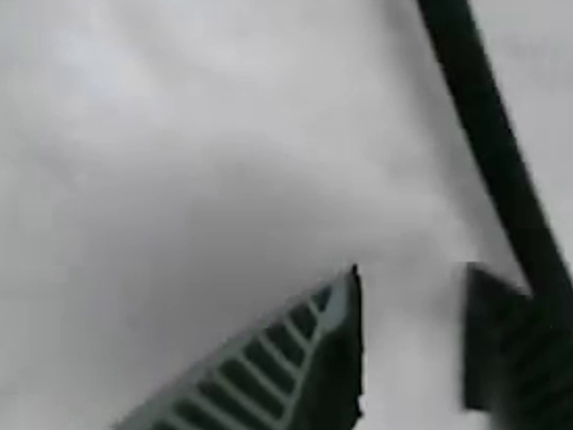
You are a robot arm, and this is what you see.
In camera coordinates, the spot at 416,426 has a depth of 14 cm.
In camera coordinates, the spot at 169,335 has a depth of 14 cm.
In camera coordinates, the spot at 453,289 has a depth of 13 cm.
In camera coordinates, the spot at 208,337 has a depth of 14 cm.
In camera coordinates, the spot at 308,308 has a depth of 12 cm.
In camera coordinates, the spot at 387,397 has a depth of 14 cm.
